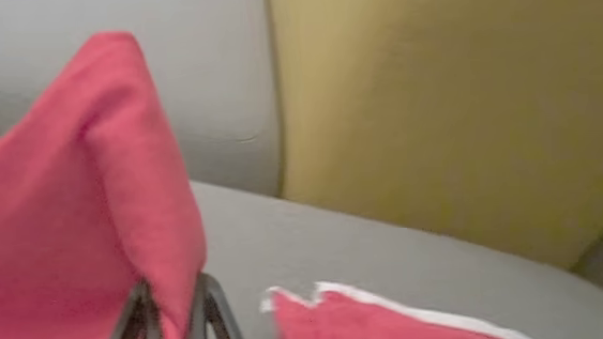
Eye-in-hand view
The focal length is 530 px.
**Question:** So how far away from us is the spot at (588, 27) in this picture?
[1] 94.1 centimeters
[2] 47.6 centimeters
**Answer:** 2

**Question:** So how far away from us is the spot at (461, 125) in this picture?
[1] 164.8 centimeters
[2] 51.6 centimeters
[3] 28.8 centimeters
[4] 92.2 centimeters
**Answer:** 2

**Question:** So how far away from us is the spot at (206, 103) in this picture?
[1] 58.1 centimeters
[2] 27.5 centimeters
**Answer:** 1

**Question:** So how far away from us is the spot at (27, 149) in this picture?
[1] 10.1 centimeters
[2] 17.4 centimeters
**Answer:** 1

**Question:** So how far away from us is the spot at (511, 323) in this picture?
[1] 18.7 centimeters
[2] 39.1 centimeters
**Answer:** 2

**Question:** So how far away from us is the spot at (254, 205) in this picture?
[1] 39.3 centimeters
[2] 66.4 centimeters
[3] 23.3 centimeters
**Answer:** 1

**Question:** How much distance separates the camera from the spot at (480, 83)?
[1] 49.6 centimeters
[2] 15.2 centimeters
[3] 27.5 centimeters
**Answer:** 1

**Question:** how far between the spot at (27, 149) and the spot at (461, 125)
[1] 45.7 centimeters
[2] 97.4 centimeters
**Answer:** 1

